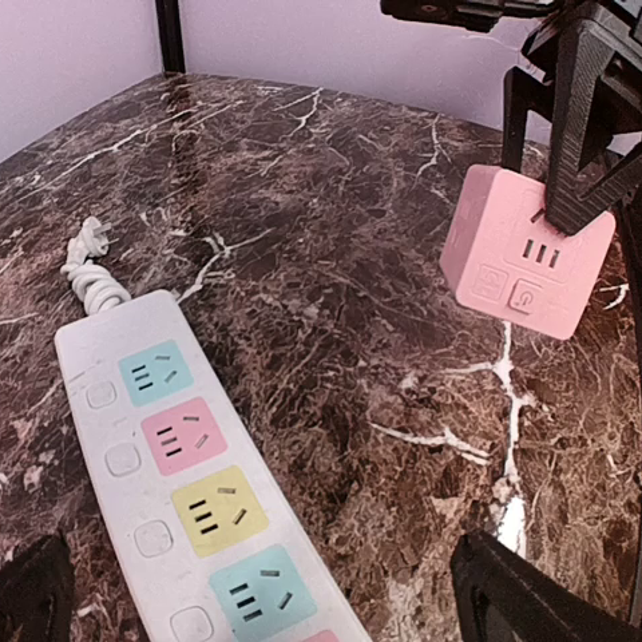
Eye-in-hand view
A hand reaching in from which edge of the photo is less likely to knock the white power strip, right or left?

right

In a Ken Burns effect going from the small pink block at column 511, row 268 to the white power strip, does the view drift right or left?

left

